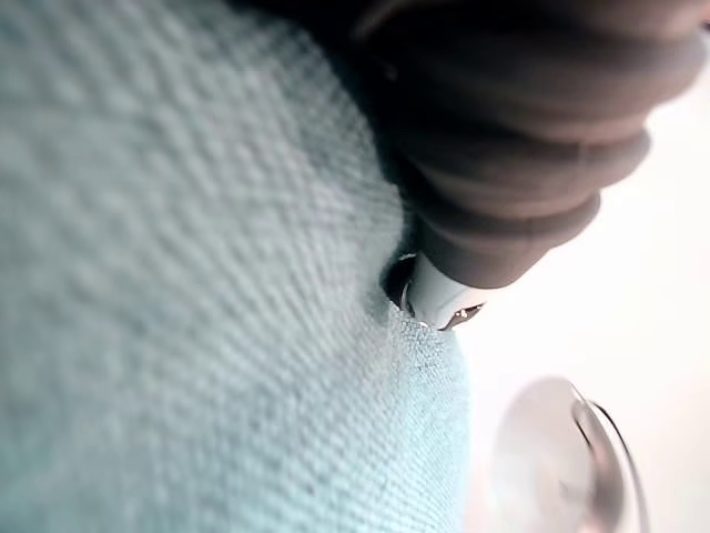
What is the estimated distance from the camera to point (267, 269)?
0.07 metres

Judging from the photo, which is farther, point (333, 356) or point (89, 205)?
point (333, 356)

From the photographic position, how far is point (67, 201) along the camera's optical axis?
43 millimetres

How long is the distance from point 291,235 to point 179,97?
0.03 meters

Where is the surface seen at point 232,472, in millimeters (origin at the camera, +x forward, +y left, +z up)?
(66, 25, -38)

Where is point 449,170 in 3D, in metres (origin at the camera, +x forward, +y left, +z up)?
(0.063, -0.016, 0.019)

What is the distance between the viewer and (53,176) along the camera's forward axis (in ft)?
0.14

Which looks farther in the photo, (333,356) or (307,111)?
(333,356)

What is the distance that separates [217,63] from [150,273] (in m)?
0.03

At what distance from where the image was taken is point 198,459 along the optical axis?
0.200ft

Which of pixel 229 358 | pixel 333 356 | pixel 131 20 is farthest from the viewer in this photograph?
pixel 333 356

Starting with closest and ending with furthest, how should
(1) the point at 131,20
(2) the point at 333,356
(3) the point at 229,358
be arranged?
(1) the point at 131,20 → (3) the point at 229,358 → (2) the point at 333,356

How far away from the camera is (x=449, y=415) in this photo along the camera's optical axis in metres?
0.14

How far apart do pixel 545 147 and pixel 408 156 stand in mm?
25

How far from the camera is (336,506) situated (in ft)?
0.28

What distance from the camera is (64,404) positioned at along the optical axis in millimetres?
46

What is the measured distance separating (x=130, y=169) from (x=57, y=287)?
1.9cm

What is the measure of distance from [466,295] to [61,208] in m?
0.08

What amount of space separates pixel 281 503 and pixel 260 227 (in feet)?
0.19

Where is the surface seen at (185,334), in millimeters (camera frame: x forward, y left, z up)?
(57, 30, -10)

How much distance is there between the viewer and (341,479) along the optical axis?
0.293 feet

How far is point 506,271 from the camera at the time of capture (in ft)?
0.26

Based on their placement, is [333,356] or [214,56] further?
[333,356]
